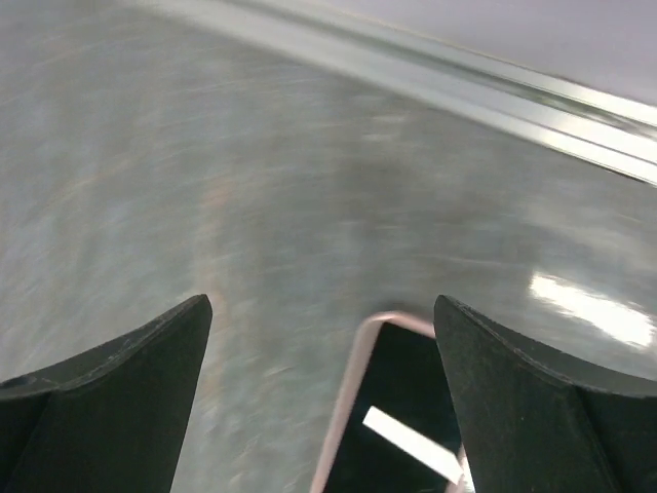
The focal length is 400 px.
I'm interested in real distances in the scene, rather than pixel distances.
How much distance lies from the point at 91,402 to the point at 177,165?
254mm

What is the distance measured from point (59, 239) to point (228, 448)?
9.09 inches

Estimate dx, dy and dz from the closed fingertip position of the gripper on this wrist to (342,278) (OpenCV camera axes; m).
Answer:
(0.012, -0.001, 0.105)

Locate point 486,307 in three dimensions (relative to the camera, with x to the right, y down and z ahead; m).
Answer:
(0.089, 0.034, 0.224)

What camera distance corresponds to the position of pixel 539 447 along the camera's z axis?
0.08 metres

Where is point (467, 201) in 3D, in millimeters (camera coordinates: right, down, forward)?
(80, -26, 228)

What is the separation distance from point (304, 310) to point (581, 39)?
21.4 cm

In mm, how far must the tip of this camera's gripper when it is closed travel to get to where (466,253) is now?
114

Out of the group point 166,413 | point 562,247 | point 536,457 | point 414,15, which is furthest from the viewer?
point 414,15

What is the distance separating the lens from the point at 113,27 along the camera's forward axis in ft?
1.07

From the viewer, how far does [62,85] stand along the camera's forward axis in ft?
1.14

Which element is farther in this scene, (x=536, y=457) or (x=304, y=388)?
(x=304, y=388)

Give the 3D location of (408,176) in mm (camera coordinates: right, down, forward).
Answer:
(49, -42, 239)

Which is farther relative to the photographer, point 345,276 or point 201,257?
point 201,257

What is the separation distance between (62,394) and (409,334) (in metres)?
0.19

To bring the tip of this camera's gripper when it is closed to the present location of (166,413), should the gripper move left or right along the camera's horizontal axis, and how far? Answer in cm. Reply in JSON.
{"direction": "left", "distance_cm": 4.1}

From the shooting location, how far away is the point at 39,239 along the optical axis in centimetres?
35.7

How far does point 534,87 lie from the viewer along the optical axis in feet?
0.69

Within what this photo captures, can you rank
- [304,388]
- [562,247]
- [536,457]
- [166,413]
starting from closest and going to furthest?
[536,457], [166,413], [562,247], [304,388]

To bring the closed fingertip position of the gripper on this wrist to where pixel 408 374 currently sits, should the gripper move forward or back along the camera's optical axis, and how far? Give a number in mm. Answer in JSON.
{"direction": "forward", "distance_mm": 86}

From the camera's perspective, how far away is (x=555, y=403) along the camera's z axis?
70 mm

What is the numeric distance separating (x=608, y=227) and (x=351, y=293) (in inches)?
5.62

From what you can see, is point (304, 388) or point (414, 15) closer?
point (414, 15)

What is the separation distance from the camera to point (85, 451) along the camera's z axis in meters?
0.07

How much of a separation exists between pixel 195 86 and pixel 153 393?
0.839 feet

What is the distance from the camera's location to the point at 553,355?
0.09 metres

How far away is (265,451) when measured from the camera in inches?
10.79
